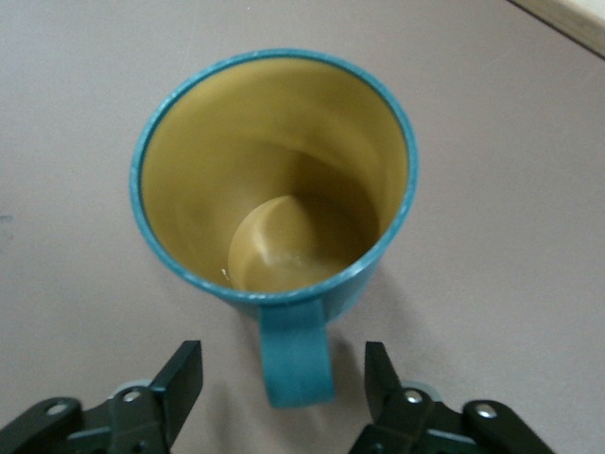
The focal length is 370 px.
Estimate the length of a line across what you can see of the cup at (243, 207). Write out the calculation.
Real size: about 7.2 cm
Opposite edges: (132, 162), (377, 262)
Apparent size = sqrt((377 - 132)^2 + (262 - 162)^2) = 265 px
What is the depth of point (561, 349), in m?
0.17
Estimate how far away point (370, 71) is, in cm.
23.9
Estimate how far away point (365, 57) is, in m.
0.24
